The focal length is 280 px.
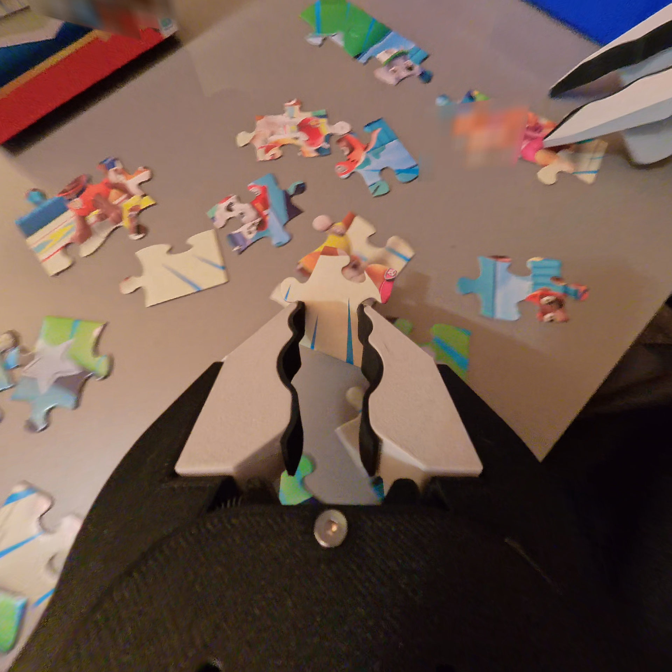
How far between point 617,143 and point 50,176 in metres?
0.440

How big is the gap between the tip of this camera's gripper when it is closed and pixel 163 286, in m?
0.130

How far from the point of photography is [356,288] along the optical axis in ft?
0.509

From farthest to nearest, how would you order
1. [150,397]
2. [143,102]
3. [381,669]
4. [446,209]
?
[143,102], [446,209], [150,397], [381,669]

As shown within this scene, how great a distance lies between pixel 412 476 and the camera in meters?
0.065

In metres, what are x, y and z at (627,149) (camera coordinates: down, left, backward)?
(-0.143, -0.223, -0.216)

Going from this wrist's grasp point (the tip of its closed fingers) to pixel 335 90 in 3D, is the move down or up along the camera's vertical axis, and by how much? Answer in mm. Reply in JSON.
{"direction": "up", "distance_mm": 190}

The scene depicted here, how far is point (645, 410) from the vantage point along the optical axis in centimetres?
21.5

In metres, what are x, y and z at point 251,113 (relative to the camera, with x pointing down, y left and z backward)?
(-0.182, 0.069, -0.230)

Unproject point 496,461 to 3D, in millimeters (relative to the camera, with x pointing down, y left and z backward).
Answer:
(29, -37, -65)

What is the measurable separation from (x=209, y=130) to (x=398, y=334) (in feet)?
0.783

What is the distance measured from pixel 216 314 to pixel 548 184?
261 mm

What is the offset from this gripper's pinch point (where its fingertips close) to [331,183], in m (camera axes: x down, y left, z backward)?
(-0.102, 0.004, -0.062)

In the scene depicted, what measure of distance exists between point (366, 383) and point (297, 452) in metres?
0.113

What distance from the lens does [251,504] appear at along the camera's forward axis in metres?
0.057

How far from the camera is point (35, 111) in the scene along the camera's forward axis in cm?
21.6

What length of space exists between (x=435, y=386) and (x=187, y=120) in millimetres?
283

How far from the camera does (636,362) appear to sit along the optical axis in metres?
0.264

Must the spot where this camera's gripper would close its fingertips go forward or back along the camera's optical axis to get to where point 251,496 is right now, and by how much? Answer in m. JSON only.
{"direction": "back", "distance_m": 0.094}

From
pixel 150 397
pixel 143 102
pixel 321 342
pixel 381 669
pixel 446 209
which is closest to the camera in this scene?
pixel 381 669

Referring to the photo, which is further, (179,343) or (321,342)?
(179,343)

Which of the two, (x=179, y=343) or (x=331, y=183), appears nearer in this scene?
(x=179, y=343)

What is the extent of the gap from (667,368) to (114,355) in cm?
45.7

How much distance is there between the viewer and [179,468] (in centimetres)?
6.3

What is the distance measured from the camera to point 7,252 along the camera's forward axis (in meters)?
0.206

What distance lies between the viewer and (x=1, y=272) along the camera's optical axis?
0.203 meters

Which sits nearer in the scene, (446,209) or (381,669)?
(381,669)
